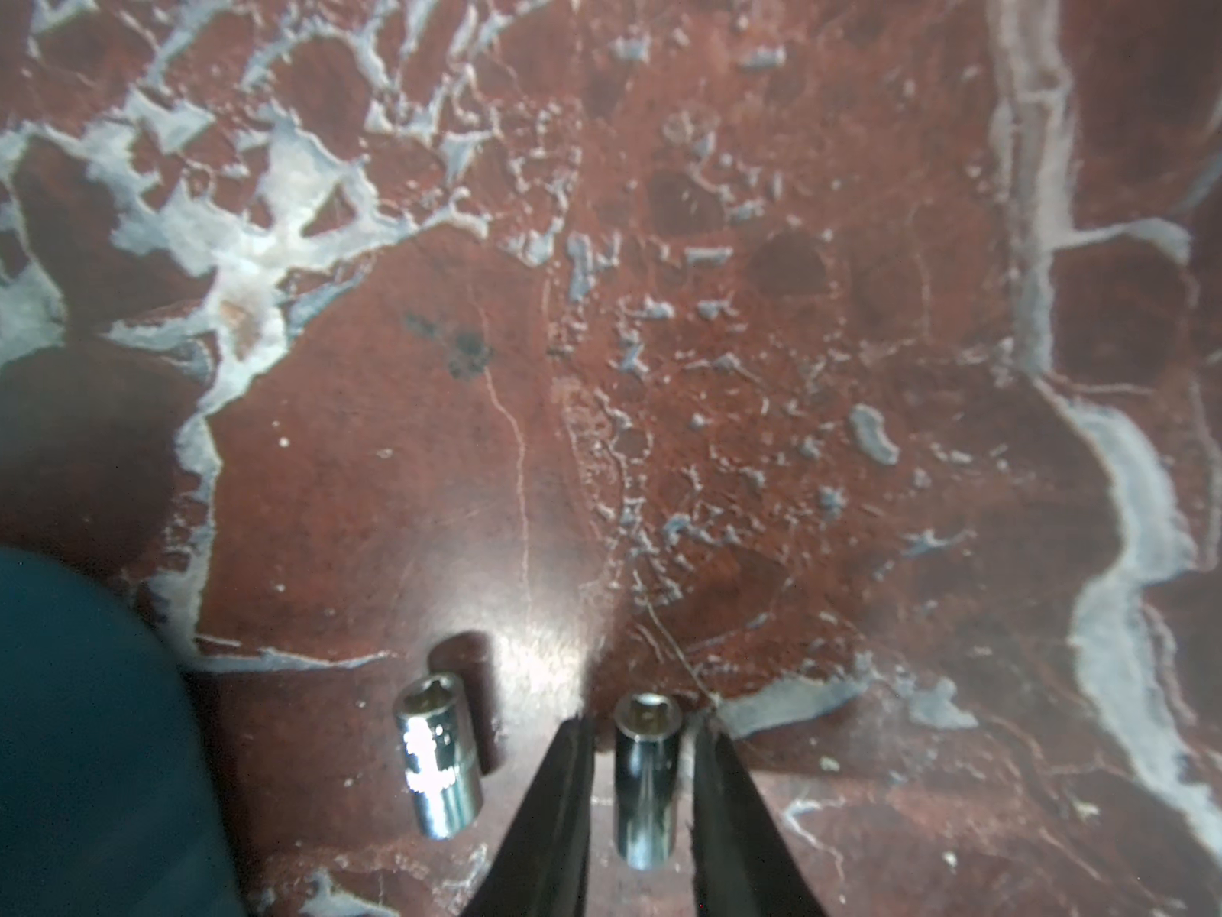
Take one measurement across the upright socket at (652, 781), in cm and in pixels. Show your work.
Physical span ≈ 1.1 cm
Opposite edges: (614, 782), (676, 781)
Span in pixels = √((676 − 614)² + (782 − 781)²) = 62 px
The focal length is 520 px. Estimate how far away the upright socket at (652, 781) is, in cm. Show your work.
Depth = focal length × physical span ÷ span in pixels = 520 × 1.1 ÷ 62 = 9.2 cm
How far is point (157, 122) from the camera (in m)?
0.088
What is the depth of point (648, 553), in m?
0.091
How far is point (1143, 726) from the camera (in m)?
0.085
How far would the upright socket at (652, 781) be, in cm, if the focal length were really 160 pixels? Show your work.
Depth = focal length × physical span ÷ span in pixels = 160 × 1.1 ÷ 62 = 2.8 cm
